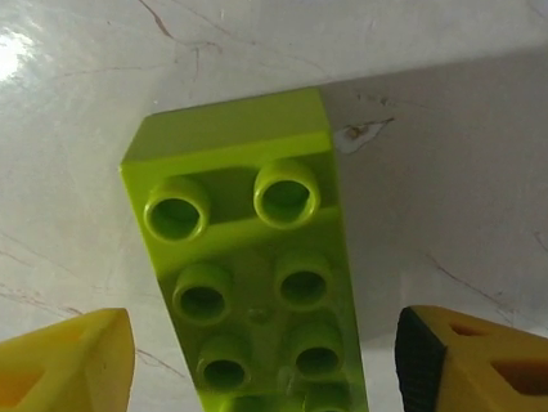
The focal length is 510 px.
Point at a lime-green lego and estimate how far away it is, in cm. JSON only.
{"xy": [230, 182], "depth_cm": 7.4}
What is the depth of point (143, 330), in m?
0.112
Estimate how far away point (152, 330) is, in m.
0.112
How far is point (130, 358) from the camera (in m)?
0.093
